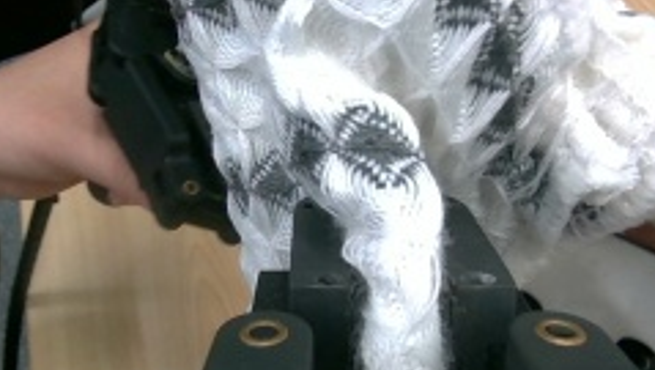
- For the log: distance between pixel (349, 283) and the cloth at (393, 45)?
[1] 3 centimeters
[2] 7 centimeters
- [1] 3 centimeters
- Given pixel (631, 121) and pixel (513, 363), return the one farther from the camera.
[1] pixel (631, 121)
[2] pixel (513, 363)
- [1] pixel (631, 121)
- When you look at this photo, can you tell me which of the two, pixel (132, 141) or pixel (505, 215), is positioned farther away from the camera that took it?
[1] pixel (132, 141)
[2] pixel (505, 215)
- [1] pixel (132, 141)
- Relative to the camera, is pixel (349, 283) nearer than pixel (182, 138)?
[1] Yes
[2] No
- [1] Yes
